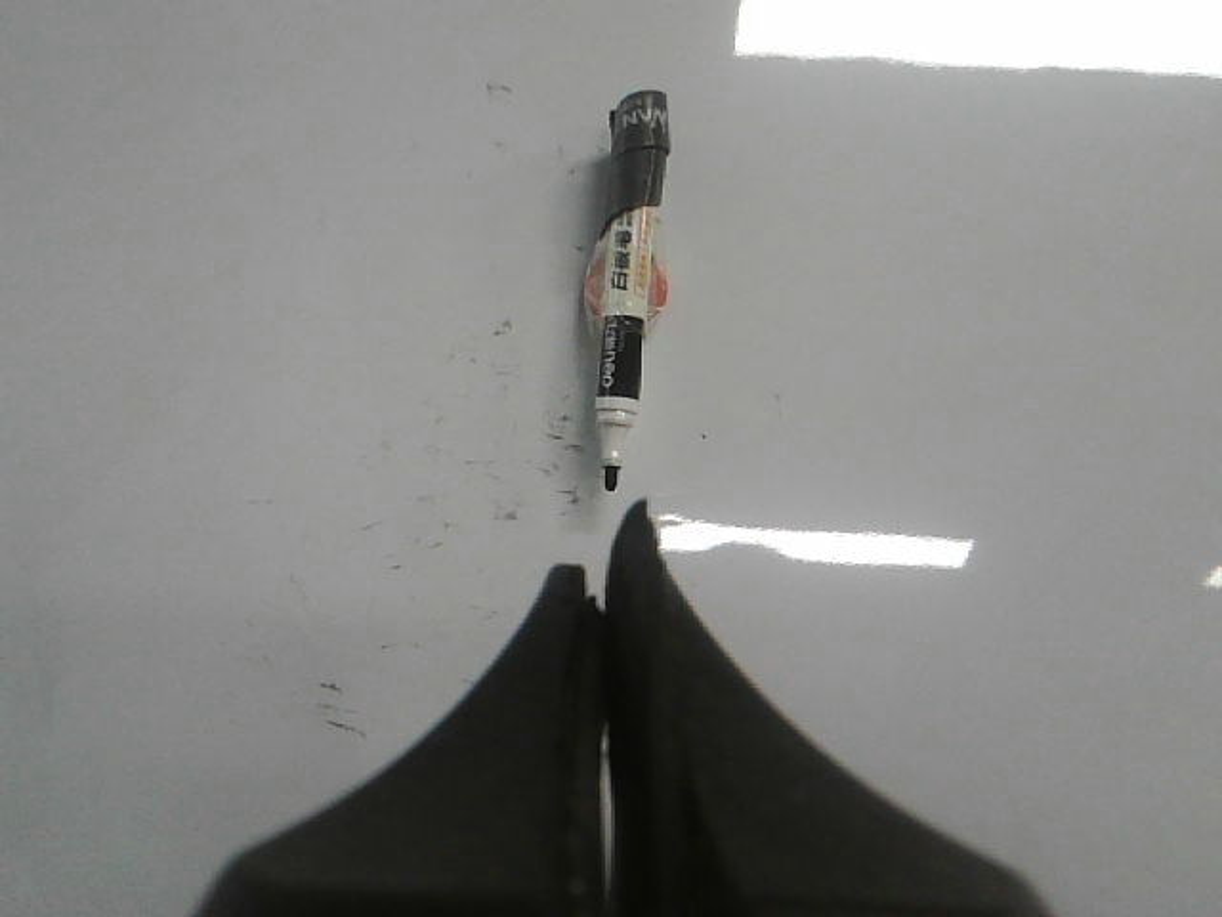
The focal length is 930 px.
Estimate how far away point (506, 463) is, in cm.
33.0
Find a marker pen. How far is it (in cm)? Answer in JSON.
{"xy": [625, 277], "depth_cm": 31.6}
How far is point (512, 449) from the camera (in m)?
0.331
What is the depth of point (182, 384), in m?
0.332
